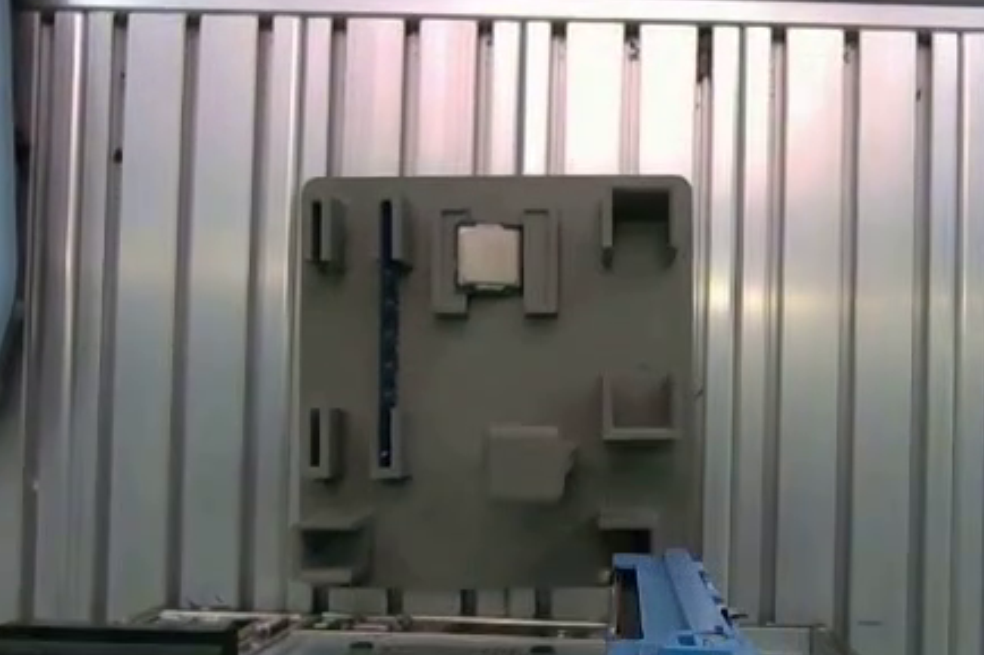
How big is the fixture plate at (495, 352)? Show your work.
True size ≈ 21.7 cm
Opposite edges: (496, 177), (496, 588)
Size in the image = 588 - 177 = 411 px
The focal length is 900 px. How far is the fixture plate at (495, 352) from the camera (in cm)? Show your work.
Distance from the camera = focal length * true size / size in the image = 900 * 21.7 / 411 = 47.5 cm
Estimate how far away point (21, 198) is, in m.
0.484
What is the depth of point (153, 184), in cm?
48.7
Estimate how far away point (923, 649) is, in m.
0.483
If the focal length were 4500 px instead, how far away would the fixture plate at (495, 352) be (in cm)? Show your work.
Distance from the camera = focal length * true size / size in the image = 4500 * 21.7 / 411 = 237.6 cm
